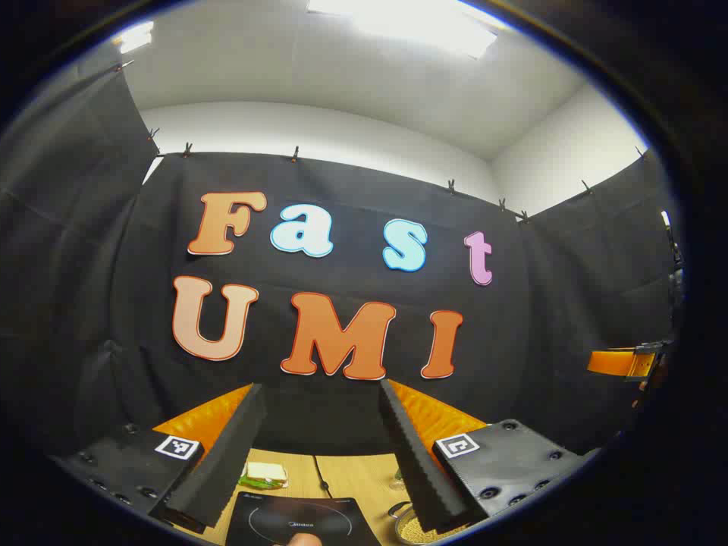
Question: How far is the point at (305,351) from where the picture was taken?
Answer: That's 678 mm.

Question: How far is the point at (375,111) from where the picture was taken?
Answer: That's 2207 mm.

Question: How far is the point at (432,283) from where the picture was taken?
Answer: That's 877 mm.

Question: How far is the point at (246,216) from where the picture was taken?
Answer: That's 794 mm.

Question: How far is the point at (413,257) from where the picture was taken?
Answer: That's 899 mm.

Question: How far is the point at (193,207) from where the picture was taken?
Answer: That's 752 mm.

